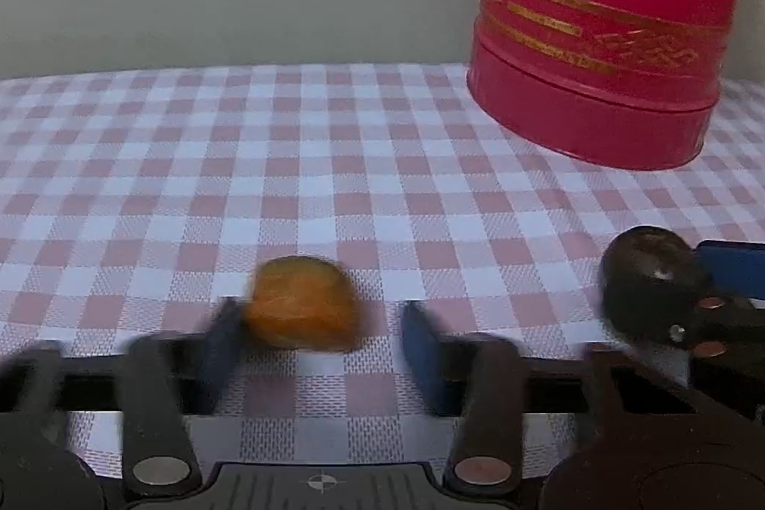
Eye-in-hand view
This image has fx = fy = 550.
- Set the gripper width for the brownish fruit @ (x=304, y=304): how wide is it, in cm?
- 2.9 centimeters.
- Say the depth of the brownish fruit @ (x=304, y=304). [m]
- 0.139 meters.
